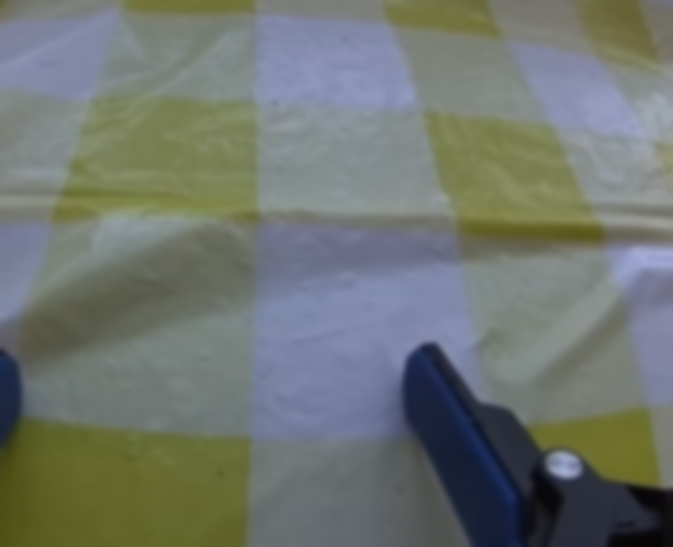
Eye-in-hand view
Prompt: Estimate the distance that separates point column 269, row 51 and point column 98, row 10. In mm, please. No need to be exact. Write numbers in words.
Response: Seventy-seven millimetres

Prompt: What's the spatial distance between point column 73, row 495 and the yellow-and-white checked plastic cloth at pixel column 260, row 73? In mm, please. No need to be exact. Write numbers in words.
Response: One hundred forty-nine millimetres

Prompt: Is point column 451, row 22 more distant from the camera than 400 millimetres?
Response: No

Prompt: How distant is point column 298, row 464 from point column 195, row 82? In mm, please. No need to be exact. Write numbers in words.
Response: One hundred twenty-nine millimetres

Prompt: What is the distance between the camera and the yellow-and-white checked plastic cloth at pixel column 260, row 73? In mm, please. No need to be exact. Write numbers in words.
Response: One hundred eighty millimetres

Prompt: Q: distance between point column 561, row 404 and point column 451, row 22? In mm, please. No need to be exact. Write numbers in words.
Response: One hundred seventy-one millimetres

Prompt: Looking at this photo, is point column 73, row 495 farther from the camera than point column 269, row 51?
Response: No

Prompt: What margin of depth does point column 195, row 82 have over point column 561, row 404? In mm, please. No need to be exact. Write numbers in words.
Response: Thirty-seven millimetres

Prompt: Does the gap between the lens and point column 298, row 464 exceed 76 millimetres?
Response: Yes

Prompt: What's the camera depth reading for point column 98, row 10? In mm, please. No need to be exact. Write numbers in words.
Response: One hundred eighty-five millimetres

